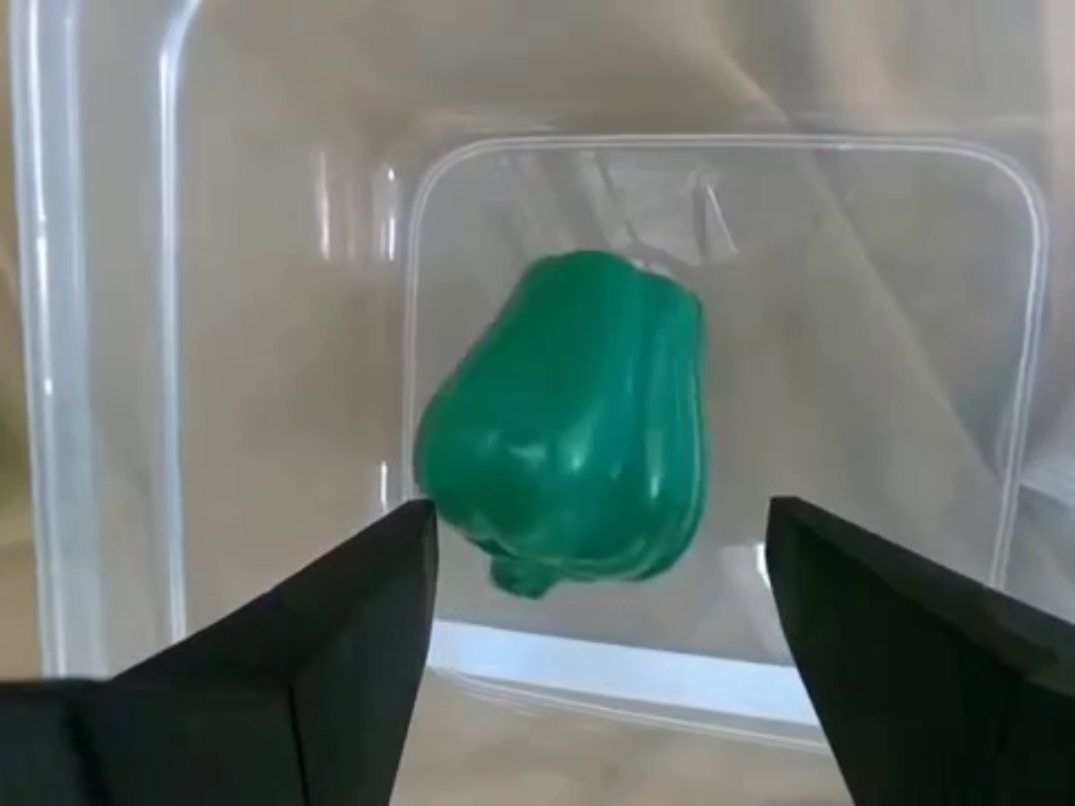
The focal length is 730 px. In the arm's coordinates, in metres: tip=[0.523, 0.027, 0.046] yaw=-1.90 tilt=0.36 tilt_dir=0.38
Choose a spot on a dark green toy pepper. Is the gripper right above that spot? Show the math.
Dark green toy pepper: at (569, 426)
Spot straight below the gripper: (616, 522)
Offset right in the picture ≈ -0.007 m
Offset up in the picture ≈ 0.015 m
Picture right, in the arm's axes = (cos(yaw), sin(yaw)) = (cos(-1.90), sin(-1.90)) = (-0.323, -0.946)
Picture up, in the arm's axes = (-sin(yaw), cos(yaw)) = (0.946, -0.323)
Move = offset right × picture right + offset up × picture up = -0.007 × (-0.323, -0.946) + 0.015 × (0.946, -0.323) = (0.016, 0.002) m
New position = tip + move = (0.523, 0.027) + (0.016, 0.002) = (0.539, 0.029) m
Distance to move = √(0.016² + 0.002²) = 0.016 m
Lined up (within 0.02 m)? 0.016 < 0.02, so yes
